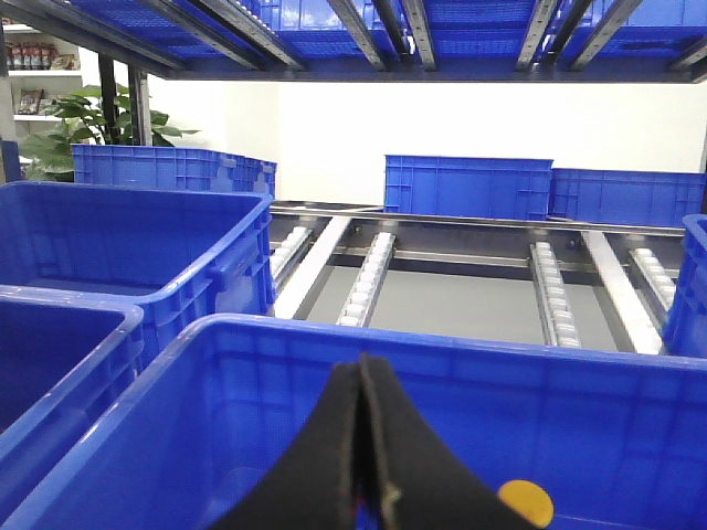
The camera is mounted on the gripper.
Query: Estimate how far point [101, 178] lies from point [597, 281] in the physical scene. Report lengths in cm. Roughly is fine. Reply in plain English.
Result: About 139 cm apart.
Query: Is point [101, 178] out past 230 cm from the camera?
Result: no
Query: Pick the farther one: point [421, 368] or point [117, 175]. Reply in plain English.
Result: Point [117, 175].
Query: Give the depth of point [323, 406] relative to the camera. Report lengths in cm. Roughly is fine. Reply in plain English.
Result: It's 9 cm away.
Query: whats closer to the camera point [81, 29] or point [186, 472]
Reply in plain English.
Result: Point [186, 472], by the look of it.
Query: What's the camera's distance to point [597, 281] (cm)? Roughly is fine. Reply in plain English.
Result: That's 91 cm.
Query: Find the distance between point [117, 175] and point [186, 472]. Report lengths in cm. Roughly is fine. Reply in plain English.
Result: That's roughly 137 cm.
